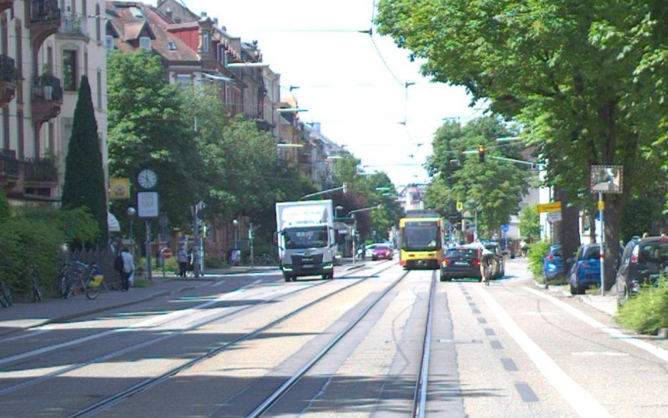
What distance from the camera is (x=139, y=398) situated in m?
24.2

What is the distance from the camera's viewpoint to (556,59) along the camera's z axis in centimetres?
6801

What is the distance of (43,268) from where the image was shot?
67.8 m

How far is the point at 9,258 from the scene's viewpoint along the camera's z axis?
61.1 metres
